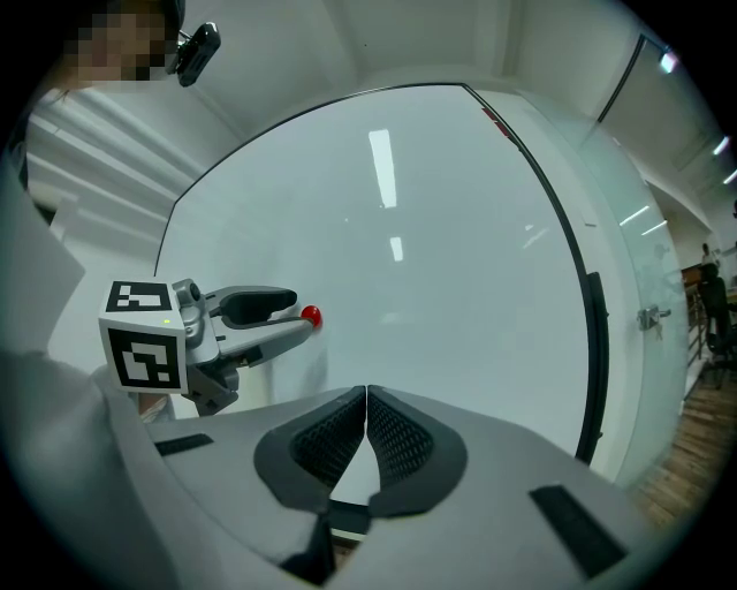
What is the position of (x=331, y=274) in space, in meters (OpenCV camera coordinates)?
(-0.052, -0.032, 0.229)

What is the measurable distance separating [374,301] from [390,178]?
0.629 feet

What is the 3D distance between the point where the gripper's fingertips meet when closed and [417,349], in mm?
105

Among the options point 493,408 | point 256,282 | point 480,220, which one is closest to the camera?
point 493,408

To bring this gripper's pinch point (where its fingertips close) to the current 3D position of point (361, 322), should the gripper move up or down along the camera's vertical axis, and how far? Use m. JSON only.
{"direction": "up", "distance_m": 0.025}

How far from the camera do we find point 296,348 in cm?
22.4

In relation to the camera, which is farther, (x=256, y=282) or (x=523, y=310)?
(x=256, y=282)

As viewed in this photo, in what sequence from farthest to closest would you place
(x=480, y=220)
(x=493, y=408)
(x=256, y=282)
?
(x=256, y=282) → (x=480, y=220) → (x=493, y=408)

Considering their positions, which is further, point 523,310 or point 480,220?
point 480,220

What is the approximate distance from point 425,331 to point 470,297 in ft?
0.217

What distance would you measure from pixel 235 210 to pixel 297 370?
373 mm

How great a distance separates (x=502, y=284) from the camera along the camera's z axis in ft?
0.591

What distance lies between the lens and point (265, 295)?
0.197 m

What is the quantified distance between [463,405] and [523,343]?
0.102m

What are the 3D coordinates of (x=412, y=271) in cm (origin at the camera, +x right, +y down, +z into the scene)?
(5.3, -3.4, 20.6)

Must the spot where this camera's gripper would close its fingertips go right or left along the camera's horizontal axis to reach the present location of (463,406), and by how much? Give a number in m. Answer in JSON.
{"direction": "right", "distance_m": 0.116}

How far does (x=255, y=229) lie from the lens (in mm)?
280

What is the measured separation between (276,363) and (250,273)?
159mm

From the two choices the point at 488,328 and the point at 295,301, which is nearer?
the point at 488,328

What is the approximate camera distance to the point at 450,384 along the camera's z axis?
0.579ft

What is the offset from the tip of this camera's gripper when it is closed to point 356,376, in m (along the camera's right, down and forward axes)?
(-0.009, 0.041, 0.094)

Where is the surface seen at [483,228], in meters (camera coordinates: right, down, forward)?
(0.148, -0.092, 0.195)

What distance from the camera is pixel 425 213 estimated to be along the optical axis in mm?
214

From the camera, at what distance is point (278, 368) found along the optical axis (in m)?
0.226

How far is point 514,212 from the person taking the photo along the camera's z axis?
18.7 centimetres

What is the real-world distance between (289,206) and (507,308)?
0.361 m

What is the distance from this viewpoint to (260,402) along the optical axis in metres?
0.224
